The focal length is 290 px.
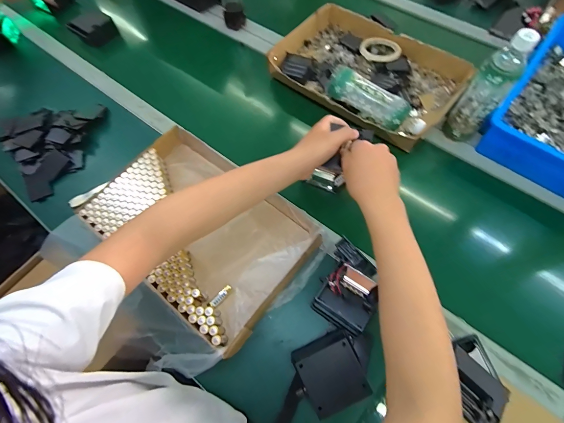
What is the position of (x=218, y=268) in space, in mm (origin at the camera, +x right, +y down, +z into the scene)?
(-116, 103, 529)

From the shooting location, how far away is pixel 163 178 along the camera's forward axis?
0.571m

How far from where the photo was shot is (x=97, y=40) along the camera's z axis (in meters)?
0.816

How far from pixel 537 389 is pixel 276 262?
1.468ft

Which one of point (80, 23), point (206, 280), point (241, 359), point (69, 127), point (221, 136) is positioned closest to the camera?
point (241, 359)

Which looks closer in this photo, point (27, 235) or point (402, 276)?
point (402, 276)

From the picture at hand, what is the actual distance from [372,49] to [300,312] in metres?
0.675

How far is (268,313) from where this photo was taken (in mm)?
498

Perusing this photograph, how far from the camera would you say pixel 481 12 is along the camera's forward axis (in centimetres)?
88.4

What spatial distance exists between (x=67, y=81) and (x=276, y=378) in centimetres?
98.1

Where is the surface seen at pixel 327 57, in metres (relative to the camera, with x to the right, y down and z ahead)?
(0.118, -0.401, 0.758)

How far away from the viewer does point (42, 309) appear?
271 millimetres

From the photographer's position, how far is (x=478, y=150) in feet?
2.002

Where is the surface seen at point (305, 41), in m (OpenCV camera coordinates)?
(0.062, -0.452, 0.774)

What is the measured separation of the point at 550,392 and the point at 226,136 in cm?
121.2

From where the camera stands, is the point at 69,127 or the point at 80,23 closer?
the point at 69,127

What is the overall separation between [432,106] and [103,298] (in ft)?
2.413

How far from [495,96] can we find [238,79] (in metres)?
0.818

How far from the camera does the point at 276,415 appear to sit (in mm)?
424

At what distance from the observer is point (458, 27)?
827 mm

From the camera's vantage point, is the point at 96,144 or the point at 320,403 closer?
the point at 320,403

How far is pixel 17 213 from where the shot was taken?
0.715 metres

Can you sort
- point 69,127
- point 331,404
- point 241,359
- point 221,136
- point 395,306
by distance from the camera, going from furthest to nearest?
1. point 221,136
2. point 69,127
3. point 241,359
4. point 331,404
5. point 395,306
